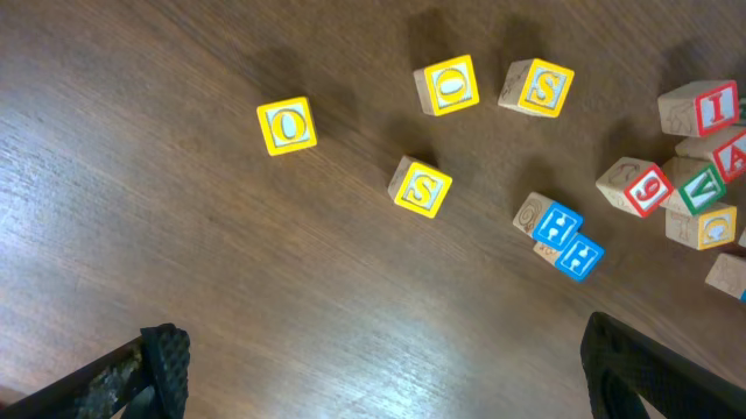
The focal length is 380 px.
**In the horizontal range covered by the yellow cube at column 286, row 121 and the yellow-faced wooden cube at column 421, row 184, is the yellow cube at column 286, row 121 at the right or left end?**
Left

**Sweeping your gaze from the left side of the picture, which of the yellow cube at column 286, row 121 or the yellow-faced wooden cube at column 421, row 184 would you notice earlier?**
The yellow cube

